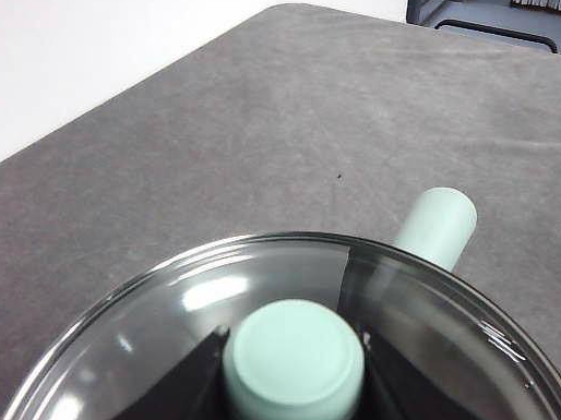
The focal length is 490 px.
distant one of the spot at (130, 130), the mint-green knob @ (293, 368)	the spot at (130, 130)
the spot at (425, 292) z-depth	0.168 m
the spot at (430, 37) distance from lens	0.675 m
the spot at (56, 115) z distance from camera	0.514 m
